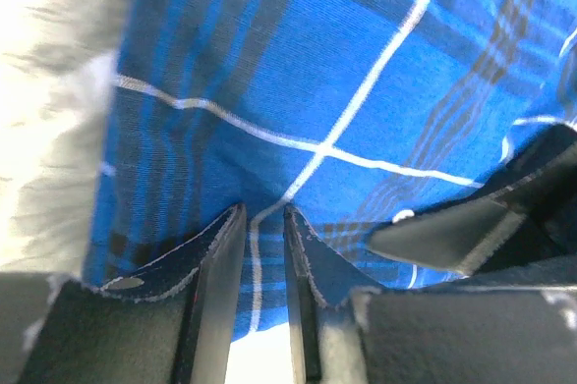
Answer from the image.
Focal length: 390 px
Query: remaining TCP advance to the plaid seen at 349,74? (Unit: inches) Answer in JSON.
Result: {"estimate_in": 0.7}
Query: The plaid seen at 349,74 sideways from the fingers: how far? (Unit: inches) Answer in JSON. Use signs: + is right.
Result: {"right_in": 1.1}
